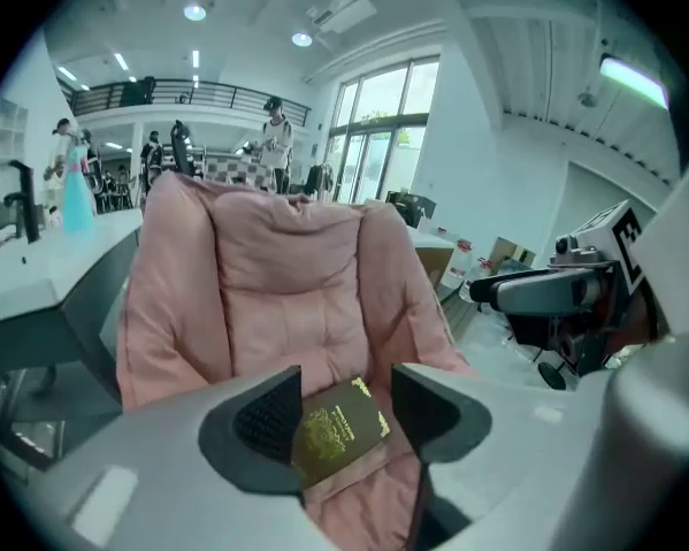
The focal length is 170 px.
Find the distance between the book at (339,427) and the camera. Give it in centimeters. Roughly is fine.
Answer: 29 cm
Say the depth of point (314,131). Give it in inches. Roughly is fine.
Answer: 188 in
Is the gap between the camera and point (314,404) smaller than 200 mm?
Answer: no
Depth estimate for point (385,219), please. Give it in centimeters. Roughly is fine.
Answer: 49 cm
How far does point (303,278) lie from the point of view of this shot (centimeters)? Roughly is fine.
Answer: 41 cm
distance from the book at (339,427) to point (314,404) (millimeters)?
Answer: 74 mm
